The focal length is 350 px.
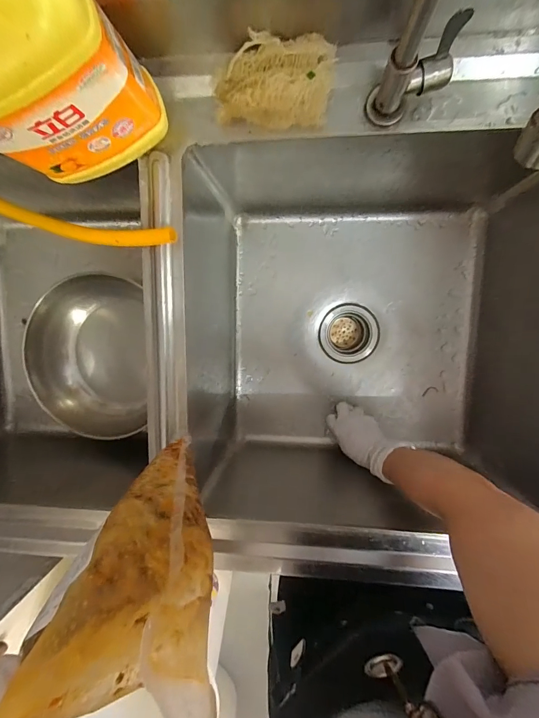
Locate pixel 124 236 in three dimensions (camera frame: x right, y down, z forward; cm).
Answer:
(-16.7, -14.2, 40.3)

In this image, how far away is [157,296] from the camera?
16.41 inches

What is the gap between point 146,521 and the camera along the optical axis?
25.2 centimetres

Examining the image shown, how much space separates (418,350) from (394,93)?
447mm

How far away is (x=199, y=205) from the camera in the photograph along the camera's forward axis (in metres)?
0.47

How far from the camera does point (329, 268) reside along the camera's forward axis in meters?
0.66

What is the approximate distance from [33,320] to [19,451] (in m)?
0.30

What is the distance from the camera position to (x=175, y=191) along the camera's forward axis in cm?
40.1

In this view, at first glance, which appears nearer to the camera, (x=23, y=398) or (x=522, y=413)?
(x=522, y=413)

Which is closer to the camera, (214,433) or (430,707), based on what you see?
(430,707)

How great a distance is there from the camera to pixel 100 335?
72.9cm

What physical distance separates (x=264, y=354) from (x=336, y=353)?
0.14 m

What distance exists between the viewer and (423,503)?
1.279 feet

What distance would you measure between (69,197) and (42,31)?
49.0 cm

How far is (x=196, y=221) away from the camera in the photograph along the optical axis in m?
0.46

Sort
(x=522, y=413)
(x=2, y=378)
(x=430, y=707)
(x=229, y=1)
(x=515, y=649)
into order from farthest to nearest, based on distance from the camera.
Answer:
(x=2, y=378) → (x=522, y=413) → (x=229, y=1) → (x=515, y=649) → (x=430, y=707)

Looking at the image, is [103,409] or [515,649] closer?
[515,649]

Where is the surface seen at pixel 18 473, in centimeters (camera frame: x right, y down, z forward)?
(-53.8, 24.5, 74.6)

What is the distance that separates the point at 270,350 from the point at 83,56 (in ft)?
1.69

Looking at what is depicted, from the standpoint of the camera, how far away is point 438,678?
7.71 inches

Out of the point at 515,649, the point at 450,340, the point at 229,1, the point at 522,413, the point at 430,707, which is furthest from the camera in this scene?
the point at 450,340

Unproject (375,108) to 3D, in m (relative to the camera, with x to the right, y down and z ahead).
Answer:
(0.111, -0.261, 0.363)

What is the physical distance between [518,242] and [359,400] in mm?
361
